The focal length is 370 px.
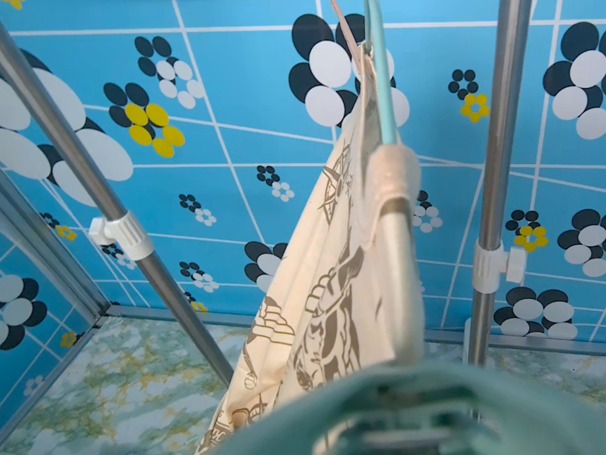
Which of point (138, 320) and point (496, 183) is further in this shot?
point (138, 320)

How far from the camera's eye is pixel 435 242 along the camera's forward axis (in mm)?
599

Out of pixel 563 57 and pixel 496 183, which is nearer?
pixel 496 183

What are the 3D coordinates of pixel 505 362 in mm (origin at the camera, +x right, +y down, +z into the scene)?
(377, 238, 629)

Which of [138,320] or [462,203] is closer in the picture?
[462,203]

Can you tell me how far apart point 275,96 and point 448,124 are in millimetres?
242

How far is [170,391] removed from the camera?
767 millimetres

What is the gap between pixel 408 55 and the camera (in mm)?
435

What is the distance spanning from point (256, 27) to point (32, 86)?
0.230 meters

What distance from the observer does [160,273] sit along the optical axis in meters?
0.517

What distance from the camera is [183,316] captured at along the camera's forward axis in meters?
0.558

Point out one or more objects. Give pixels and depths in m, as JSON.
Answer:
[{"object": "mint-green clothespin", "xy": [406, 445], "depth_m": 0.077}]

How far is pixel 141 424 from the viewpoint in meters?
0.735

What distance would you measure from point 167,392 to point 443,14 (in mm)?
737

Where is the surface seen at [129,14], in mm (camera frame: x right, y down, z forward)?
(-210, -254, 545)

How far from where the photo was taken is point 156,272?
1.675ft

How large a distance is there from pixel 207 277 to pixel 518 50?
2.462 feet

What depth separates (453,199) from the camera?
0.537 m
